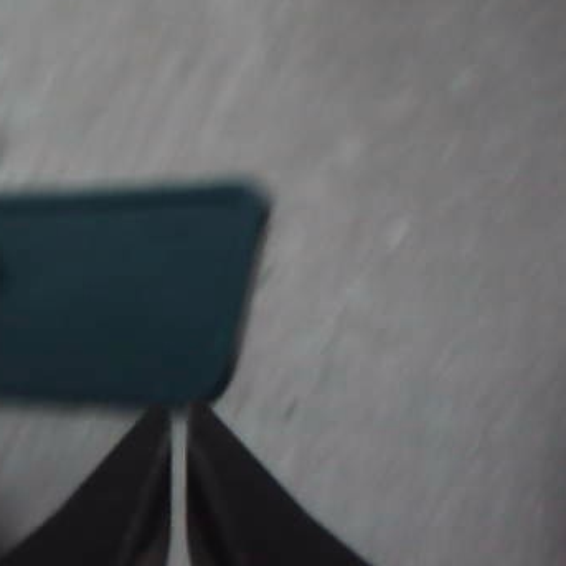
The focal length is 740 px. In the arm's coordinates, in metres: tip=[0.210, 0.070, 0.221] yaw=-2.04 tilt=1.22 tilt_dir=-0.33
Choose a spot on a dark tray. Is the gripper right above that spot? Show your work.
Dark tray: pixel (53, 291)
Spot straight below the gripper: below the picture
Error right in the picture ≈ -0.143 m
Error up in the picture ≈ 0.237 m
Picture right, in the arm's axes = (cos(yaw), sin(yaw)) = (cos(-2.04), sin(-2.04)) = (-0.452, -0.892)
Picture up, in the arm's axes = (-sin(yaw), cos(yaw)) = (0.892, -0.452)
Move = error right × picture right + error up × picture up = -0.143 × (-0.452, -0.892) + 0.237 × (0.892, -0.452) = (0.276, 0.020) m
Target = tip + move = (0.210, 0.070) + (0.276, 0.020) = (0.486, 0.090) m
Length of the move = √(0.276² + 0.020²) = 0.277 m
Lined up (within 0.02 m)? 0.277 ≥ 0.02, so no
